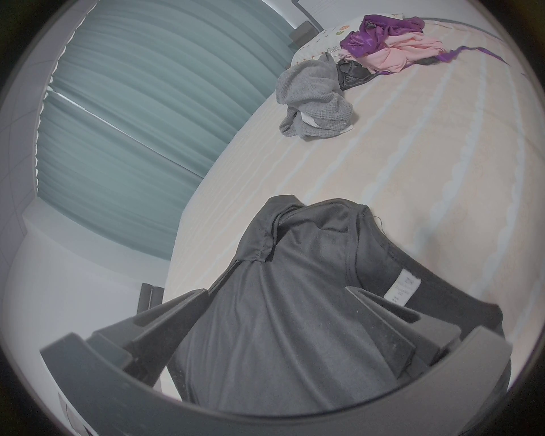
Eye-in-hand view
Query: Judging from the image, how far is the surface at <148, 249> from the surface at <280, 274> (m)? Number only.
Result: 2.512
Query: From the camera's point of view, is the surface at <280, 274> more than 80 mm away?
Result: Yes.
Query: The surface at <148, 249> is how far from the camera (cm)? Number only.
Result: 179.9
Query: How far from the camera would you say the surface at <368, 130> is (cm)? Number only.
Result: 18.5
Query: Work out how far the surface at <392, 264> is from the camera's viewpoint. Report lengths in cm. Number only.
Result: 10.4
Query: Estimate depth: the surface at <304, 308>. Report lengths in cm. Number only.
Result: 15.0
